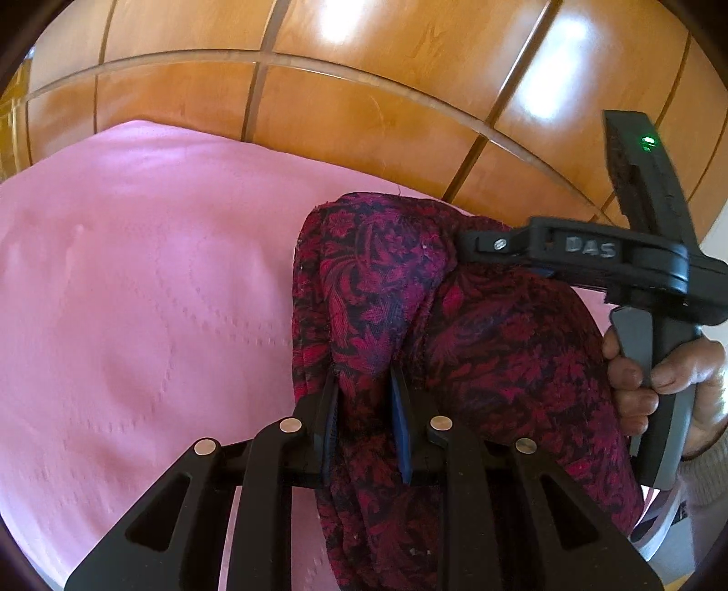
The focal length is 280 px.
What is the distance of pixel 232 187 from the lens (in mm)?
281

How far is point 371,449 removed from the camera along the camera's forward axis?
0.340ft

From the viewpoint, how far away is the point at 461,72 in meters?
0.32

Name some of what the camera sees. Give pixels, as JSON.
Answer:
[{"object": "red patterned cloth", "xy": [455, 328]}, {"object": "pink cover", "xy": [136, 295]}]

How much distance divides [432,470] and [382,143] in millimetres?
486

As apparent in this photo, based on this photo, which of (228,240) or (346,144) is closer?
(228,240)

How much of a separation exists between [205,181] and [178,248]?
0.13m

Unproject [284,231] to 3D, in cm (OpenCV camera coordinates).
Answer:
(-7.2, -6.4, 25.2)

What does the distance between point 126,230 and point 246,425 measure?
8.74 inches

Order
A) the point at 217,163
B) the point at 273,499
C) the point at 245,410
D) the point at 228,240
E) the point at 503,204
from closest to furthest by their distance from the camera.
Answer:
the point at 273,499 < the point at 245,410 < the point at 228,240 < the point at 217,163 < the point at 503,204

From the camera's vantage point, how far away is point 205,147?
1.120 feet

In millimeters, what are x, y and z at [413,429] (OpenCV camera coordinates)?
(17, 41, 83)

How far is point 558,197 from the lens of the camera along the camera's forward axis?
48.3 cm

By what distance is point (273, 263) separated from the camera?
21.7 centimetres

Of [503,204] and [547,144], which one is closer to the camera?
[547,144]

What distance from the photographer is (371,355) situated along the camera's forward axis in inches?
4.71

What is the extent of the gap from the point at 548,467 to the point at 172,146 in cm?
51.7

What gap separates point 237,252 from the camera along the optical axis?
0.21m
